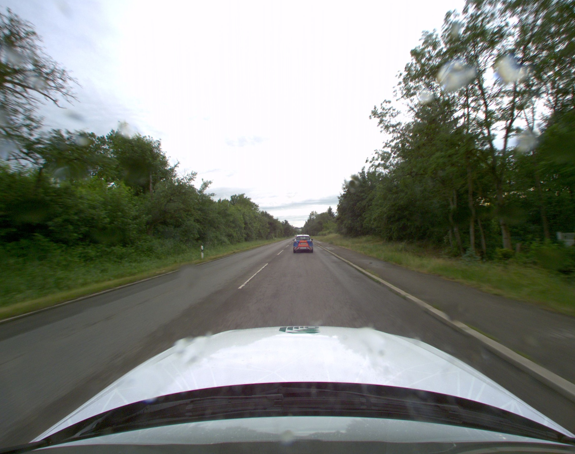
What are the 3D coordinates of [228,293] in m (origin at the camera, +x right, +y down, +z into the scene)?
(-1.53, 1.73, 6.43)

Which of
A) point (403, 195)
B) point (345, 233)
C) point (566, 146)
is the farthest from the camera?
point (345, 233)

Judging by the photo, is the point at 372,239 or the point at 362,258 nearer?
the point at 362,258

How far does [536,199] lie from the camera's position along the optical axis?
15555 mm

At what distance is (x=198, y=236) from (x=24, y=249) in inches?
613

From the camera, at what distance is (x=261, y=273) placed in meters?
9.52

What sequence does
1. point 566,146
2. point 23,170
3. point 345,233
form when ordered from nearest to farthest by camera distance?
1. point 566,146
2. point 23,170
3. point 345,233

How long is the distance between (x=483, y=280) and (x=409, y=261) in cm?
384

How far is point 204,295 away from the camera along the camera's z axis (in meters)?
6.35

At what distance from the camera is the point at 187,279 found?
946 cm

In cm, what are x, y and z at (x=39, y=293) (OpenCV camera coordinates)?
(-771, 205, 783)

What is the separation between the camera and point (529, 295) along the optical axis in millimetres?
4837

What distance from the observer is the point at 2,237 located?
10931 millimetres

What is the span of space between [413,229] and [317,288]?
52.4ft

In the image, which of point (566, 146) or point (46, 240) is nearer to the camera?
point (566, 146)

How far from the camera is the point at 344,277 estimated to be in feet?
27.8

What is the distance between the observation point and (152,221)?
19.8 meters

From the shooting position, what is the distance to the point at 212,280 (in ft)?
28.6

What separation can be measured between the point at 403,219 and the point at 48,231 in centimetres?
2310

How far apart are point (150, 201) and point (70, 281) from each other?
48.9ft

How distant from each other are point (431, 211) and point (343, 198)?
55.3 feet

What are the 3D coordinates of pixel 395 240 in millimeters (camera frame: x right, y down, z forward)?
(9749, 1255, 21497)

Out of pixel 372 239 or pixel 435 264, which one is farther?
pixel 372 239
